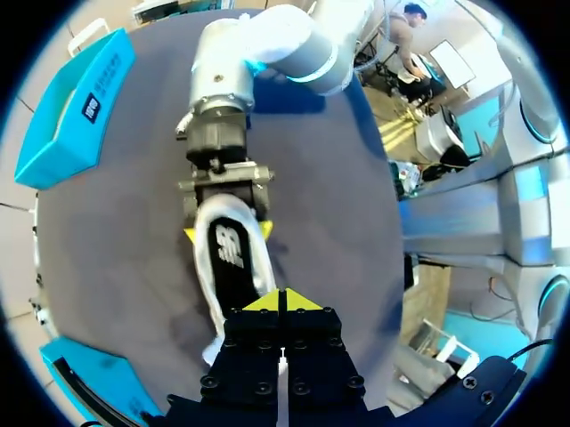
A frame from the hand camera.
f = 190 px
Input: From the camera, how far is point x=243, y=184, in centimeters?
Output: From where the picture was taken, point x=243, y=184 is about 25 centimeters away.
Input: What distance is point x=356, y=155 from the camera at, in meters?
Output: The z-distance from the camera to point x=356, y=155 is 0.36 meters.
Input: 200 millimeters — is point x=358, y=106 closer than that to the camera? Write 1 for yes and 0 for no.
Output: 0
